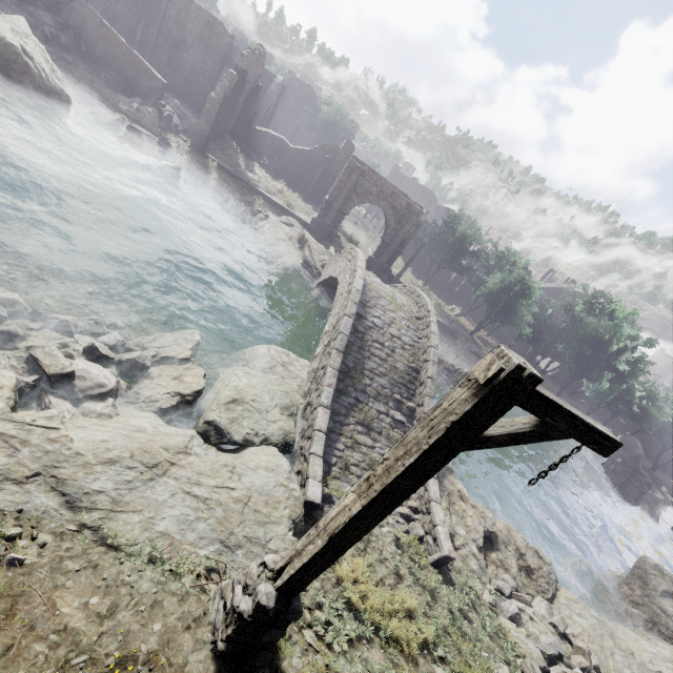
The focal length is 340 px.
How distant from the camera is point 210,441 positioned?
7.18 meters

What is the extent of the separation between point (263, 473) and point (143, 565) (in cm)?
262

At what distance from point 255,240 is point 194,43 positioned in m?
23.3

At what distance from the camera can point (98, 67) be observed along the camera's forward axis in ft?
75.3

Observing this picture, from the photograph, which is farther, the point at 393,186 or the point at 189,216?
the point at 393,186

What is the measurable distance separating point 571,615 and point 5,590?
12.9 m

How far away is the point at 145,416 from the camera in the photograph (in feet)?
22.5

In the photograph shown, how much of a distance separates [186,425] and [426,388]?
7.77 m

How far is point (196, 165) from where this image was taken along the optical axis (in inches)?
931

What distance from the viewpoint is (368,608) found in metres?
5.72

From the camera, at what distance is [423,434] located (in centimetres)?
279

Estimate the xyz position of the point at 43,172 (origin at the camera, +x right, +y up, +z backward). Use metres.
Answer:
(-12.61, 7.04, -14.49)

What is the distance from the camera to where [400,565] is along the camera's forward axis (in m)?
7.20

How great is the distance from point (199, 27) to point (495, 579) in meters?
43.2

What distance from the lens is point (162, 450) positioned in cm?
598

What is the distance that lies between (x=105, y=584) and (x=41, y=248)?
35.0 feet

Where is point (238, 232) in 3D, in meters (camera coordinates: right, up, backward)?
(-6.37, 6.71, -21.81)

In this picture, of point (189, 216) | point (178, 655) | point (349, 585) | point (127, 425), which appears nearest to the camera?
point (178, 655)

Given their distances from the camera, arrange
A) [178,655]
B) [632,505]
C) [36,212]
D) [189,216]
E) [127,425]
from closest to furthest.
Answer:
[178,655], [127,425], [36,212], [189,216], [632,505]

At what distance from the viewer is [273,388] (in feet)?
32.6

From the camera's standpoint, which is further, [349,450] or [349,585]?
[349,450]

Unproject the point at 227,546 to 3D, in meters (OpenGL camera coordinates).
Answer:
(-1.75, -3.38, -5.42)

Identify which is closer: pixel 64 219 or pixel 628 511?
pixel 64 219
